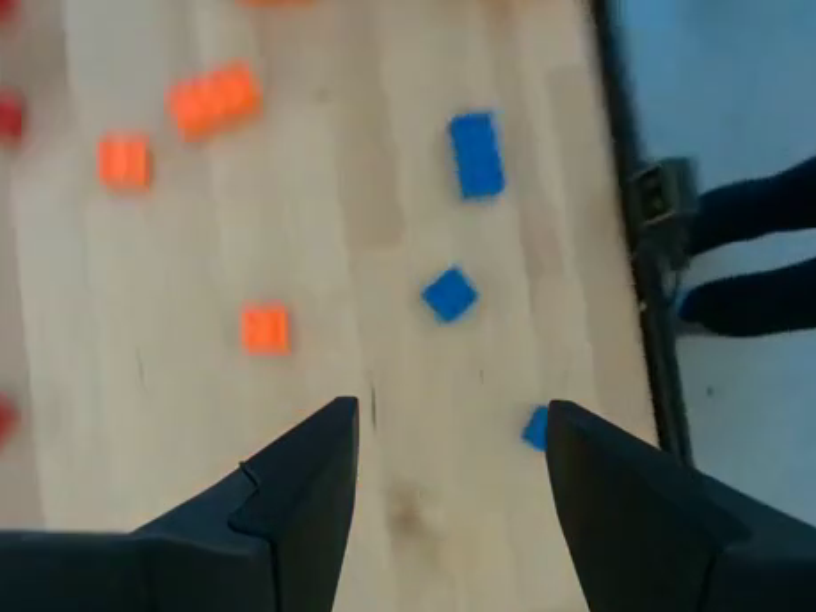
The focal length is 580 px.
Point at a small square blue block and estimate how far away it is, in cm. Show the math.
Pixel: (452, 294)
Endpoints: (434, 309), (468, 280)
Size in the image = √((468 - 434)² + (309 - 280)²) = 45 px
Physical size ≈ 3.5 cm
Distance = focal length · physical size / size in the image = 580 · 3.5 / 45 = 45.1 cm
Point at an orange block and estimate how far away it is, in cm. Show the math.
Pixel: (210, 100)
Endpoints: (174, 116), (256, 83)
Size in the image = √((256 - 174)² + (116 - 83)²) = 88 px
Physical size ≈ 6.6 cm
Distance = focal length · physical size / size in the image = 580 · 6.6 / 88 = 43.5 cm
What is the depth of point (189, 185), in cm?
43.4
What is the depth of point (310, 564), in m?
0.074
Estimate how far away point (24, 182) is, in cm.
41.4
